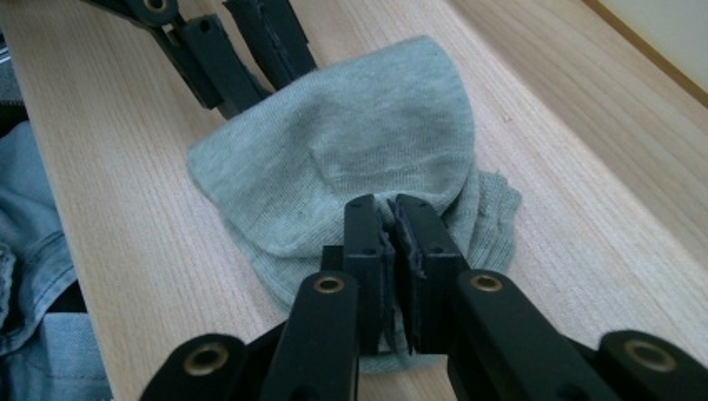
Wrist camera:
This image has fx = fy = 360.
<question>Can you tell how far the spot at pixel (107,22) is from the camera? I need it in cm.</question>
<answer>It's roughly 16.6 cm from the lens.</answer>
<question>How far back from the lens is the spot at pixel (134,121)? I need it in cm.</question>
<answer>It's roughly 14.6 cm from the lens.</answer>
<question>Need the closer of the spot at pixel (45,284) and the spot at pixel (662,192) to the camera.</question>
<answer>The spot at pixel (662,192), it seems.</answer>
<question>What distance is there between the spot at pixel (662,192) and the spot at pixel (107,22)? I need it in cm.</question>
<answer>Just about 23.4 cm.</answer>
<question>camera to the spot at pixel (104,243) longer than camera to the spot at pixel (465,304)? (Y/N)</question>
<answer>Y.</answer>
<question>how far away is the spot at pixel (391,206) from the camera in this shot
I need it in cm.</question>
<answer>Estimated at 8.8 cm.</answer>
<question>Please compute the straight-line distance between the spot at pixel (104,243) and the spot at pixel (465,304). I need it in cm.</question>
<answer>Straight line: 12.9 cm.</answer>
